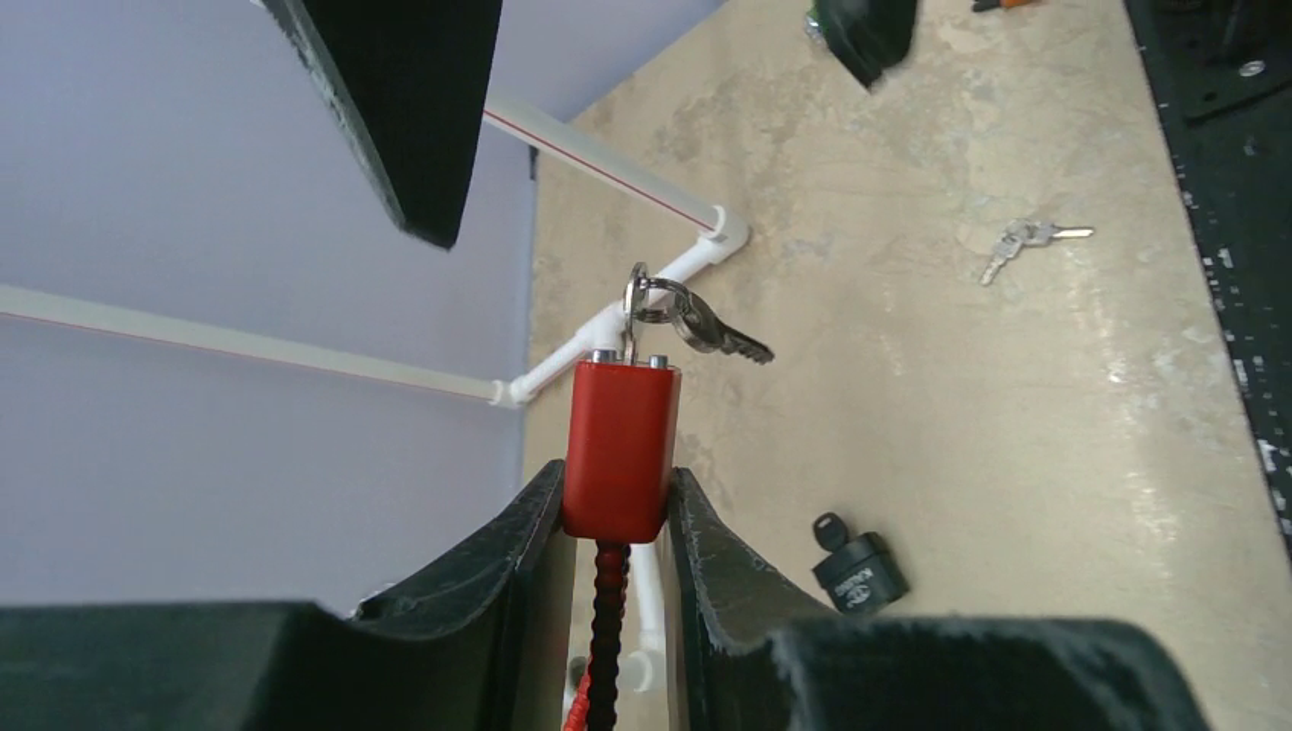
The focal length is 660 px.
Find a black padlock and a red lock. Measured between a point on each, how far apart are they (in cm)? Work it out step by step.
Black padlock: at (858, 574), depth ≈ 46.9 cm
Red lock: at (625, 395), depth ≈ 10.9 cm
Gap across the image ≈ 20.7 cm
Depth gap = 46.9 - 10.9 = 36.0 cm
Straight-line distance = sqrt(gap across the image^2 + depth gap^2) = sqrt(20.7^2 + 36.0^2) = 41.5 cm
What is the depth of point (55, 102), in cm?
59.2
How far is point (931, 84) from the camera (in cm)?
54.0
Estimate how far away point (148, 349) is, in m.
0.60
